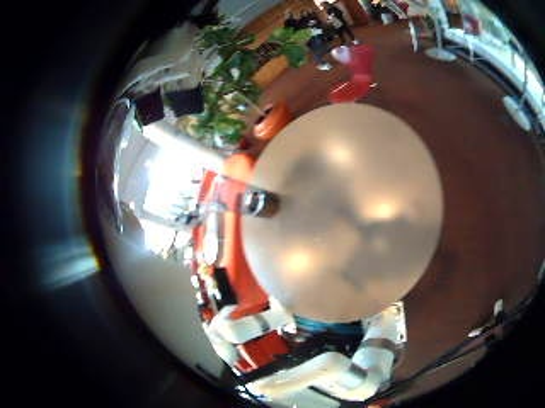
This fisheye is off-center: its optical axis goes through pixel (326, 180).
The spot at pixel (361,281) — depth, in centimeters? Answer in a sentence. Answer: From the viewpoint of this photo, the spot at pixel (361,281) is 27.5 centimeters away.
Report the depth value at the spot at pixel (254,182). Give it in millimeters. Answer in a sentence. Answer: In this image, the depth of the spot at pixel (254,182) is roughly 673 millimeters.
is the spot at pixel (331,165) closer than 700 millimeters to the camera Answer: Yep
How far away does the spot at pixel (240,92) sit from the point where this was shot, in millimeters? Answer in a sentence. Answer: Relative to the camera, the spot at pixel (240,92) sits at a depth of 1303 millimeters.
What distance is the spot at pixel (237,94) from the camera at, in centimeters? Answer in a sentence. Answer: The estimated depth of the spot at pixel (237,94) from the camera is 129.0 centimeters.
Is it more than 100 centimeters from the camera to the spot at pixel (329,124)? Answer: Nope
